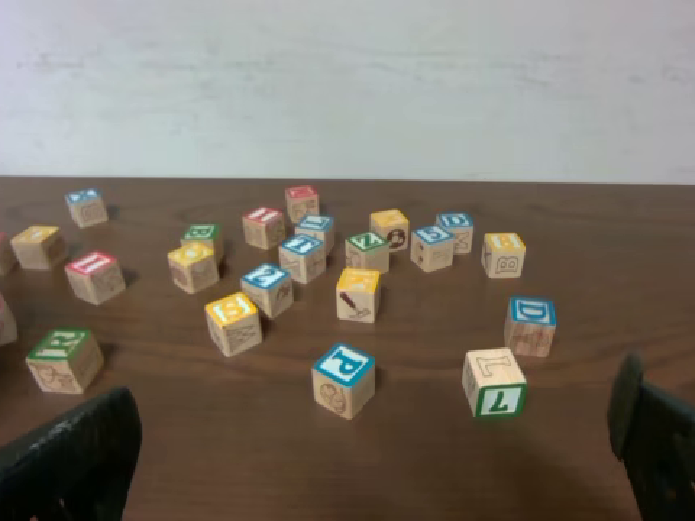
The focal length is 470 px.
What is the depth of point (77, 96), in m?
0.57
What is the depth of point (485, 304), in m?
0.39
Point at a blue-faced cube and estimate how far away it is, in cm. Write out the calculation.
Location: (343, 369)
Edge pixels: (329, 410), (358, 350)
Size in the image = √((358 − 329)² + (410 − 350)²) = 67 px
Actual size ≈ 4.2 cm
Distance = focal length × actual size ÷ size in the image = 470 × 4.2 ÷ 67 = 29.5 cm
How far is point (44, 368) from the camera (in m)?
0.30
